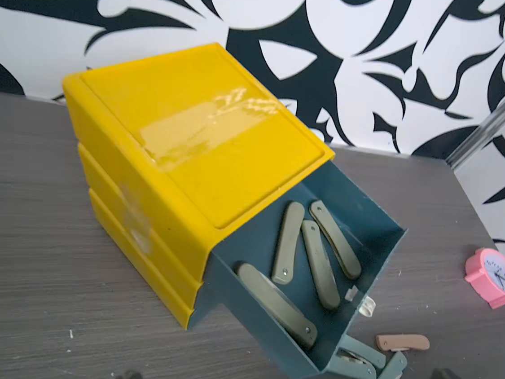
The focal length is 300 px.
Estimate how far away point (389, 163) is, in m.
0.785
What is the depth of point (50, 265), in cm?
39.3
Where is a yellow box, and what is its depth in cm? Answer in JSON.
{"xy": [193, 147], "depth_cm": 27.3}
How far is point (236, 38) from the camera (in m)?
0.536
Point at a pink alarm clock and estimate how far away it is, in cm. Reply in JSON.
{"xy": [493, 277], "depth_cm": 62.6}
